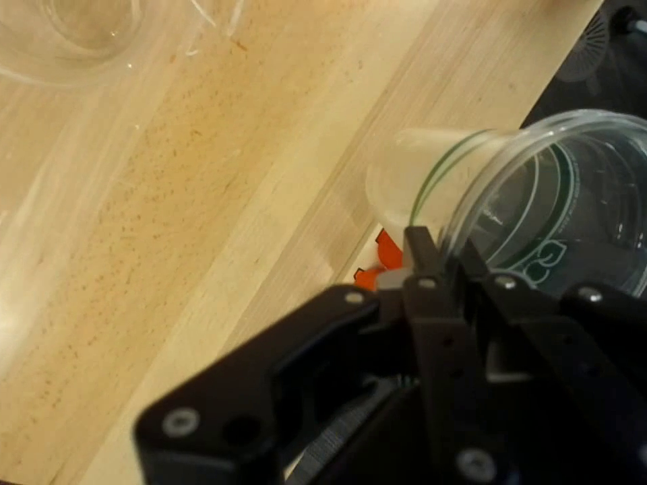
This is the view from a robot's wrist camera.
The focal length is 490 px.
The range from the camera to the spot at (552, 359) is 3 in.
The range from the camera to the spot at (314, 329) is 4 in.
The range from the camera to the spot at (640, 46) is 61 in.
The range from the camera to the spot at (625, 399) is 3 in.
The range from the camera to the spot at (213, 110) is 14 in.
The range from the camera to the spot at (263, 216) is 16 in.
